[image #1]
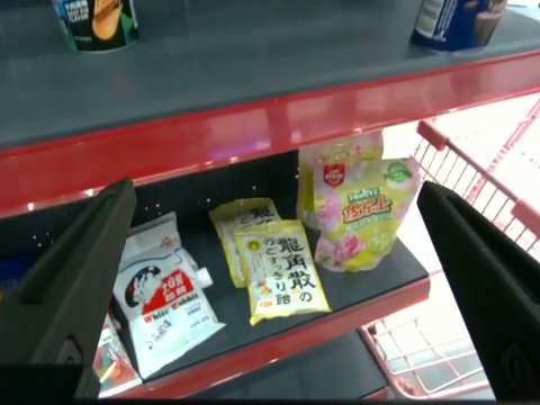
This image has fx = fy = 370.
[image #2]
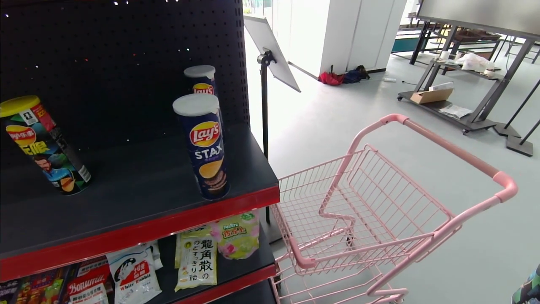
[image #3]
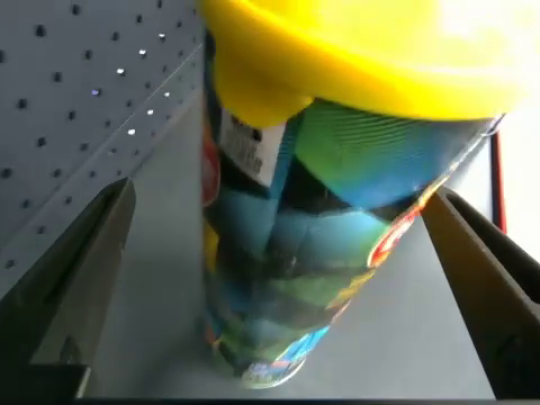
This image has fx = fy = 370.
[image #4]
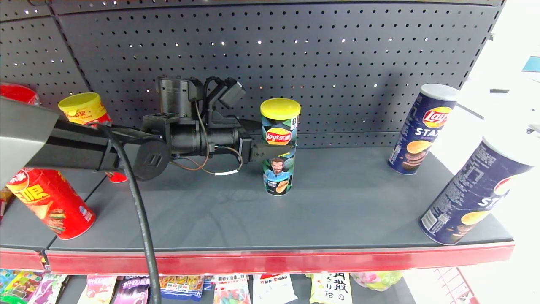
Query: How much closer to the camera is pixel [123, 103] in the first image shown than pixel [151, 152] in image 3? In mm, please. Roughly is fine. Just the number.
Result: 62
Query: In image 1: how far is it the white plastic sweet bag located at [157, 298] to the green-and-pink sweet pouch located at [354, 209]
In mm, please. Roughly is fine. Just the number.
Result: 339
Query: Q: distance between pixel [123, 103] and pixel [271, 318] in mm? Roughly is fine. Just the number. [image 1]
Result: 425
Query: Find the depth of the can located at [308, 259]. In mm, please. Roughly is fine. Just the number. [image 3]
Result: 94
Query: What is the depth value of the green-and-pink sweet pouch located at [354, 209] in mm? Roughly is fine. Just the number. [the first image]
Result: 590
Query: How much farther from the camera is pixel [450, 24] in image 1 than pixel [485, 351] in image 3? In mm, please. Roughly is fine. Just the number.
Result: 225
